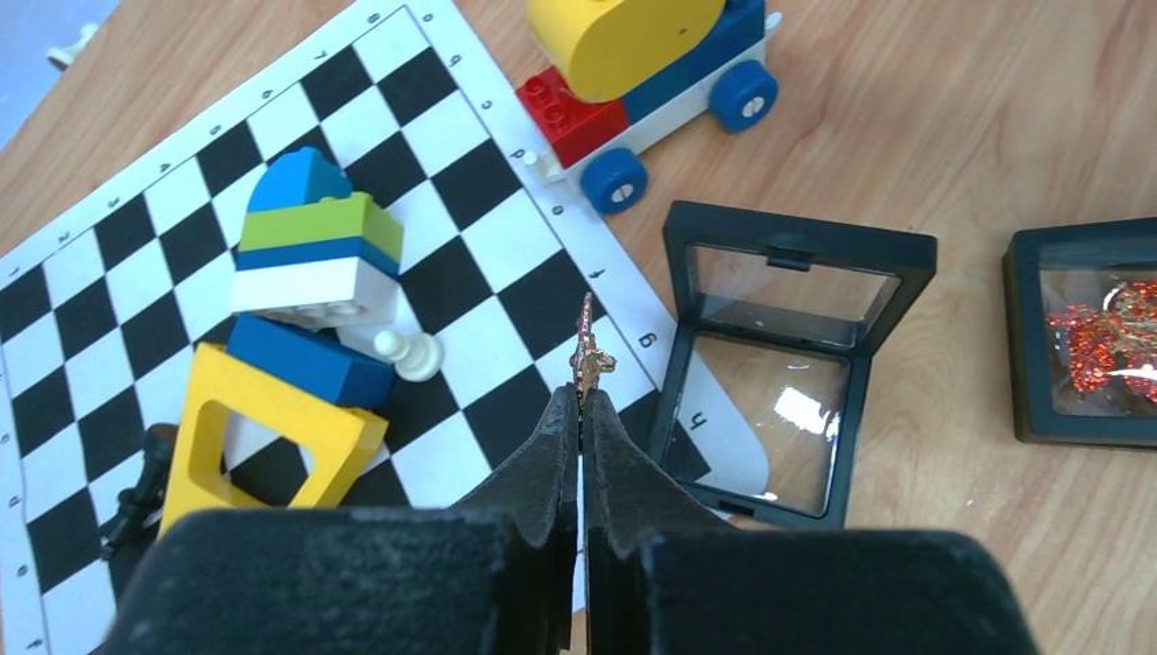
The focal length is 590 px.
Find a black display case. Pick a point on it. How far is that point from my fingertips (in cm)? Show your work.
Where the fingertips would meet: pixel (583, 402), depth ≈ 14.9 cm
Black display case: pixel (1078, 266), depth ≈ 19.3 cm
Forward = object depth - fingertip depth = 19.3 - 14.9 = 4.4 cm
Right of the fingertips ≈ 16.4 cm
Down from the fingertips ≈ -4.0 cm
Straight-line distance = sqrt(forward^2 + right^2 + down^2) = sqrt(4.4^2 + 16.4^2 + (-4.0)^2) = 17.4 cm
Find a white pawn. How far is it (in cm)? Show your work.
Location: (411, 354)
Edge pixels: (405, 379), (410, 336)
Apparent span = sqrt((410 - 405)^2 + (379 - 336)^2) = 43 px
True span ≈ 1.9 cm
Distance = focal length * true span / apparent span = 590 * 1.9 / 43 = 26.1 cm
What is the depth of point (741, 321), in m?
0.209
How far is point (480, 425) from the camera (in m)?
0.244
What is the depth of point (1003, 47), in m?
0.235
